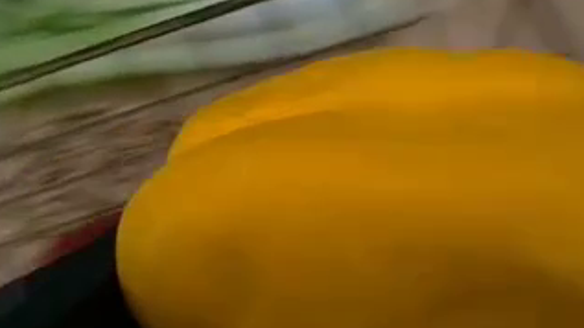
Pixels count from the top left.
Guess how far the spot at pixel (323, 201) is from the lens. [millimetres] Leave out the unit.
64
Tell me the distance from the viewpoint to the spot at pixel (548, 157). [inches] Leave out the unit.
2.6
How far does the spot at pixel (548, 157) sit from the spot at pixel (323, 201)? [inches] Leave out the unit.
1.0
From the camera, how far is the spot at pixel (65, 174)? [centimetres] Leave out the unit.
35.0
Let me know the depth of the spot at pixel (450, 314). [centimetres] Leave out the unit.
6.2
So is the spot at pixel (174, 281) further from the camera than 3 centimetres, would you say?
yes
